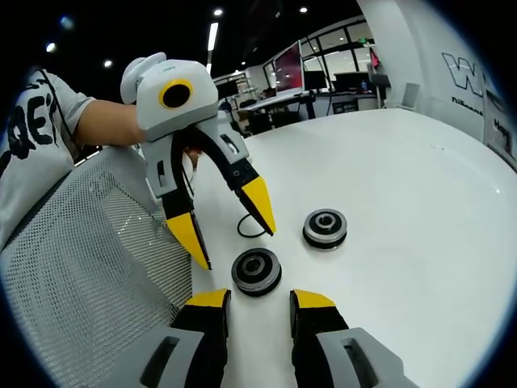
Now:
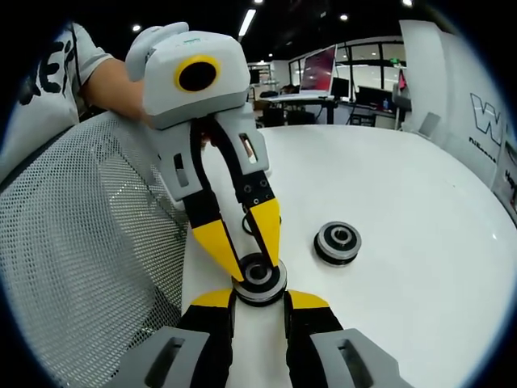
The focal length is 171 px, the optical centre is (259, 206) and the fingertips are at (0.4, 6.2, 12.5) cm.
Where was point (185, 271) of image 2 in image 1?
[193, 287]
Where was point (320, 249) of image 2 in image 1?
[308, 237]
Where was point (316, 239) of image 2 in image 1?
[304, 229]
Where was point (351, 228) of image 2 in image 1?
[335, 212]
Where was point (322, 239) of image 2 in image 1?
[308, 228]
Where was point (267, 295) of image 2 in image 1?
[263, 283]
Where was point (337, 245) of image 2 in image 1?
[323, 230]
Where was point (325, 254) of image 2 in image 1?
[313, 240]
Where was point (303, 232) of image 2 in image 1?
[292, 225]
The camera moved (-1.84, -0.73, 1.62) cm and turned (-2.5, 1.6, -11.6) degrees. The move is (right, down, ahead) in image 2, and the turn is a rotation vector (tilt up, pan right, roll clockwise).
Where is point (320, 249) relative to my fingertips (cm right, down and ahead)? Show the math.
Match in image 1: (308, 237)
Lens distortion: too large to triangulate
Depth ≈ 13.8 cm
Right of the camera ≈ 5.2 cm
Down from the camera ≈ 3.7 cm
From the fingertips = (right, down, depth) - fingertips = (5.2, 3.7, 13.8) - (0.4, 6.2, 12.5) = (4.8, -2.5, 1.3) cm
Would closing now pinch that exact spot? no
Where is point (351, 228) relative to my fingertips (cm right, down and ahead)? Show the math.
Match in image 1: (335, 212)
Lens distortion: too large to triangulate
Depth ≈ 14.3 cm
Right of the camera ≈ 8.6 cm
Down from the camera ≈ 2.0 cm
From the fingertips = (right, down, depth) - fingertips = (8.6, 2.0, 14.3) - (0.4, 6.2, 12.5) = (8.2, -4.2, 1.8) cm
Would closing now pinch that exact spot? no
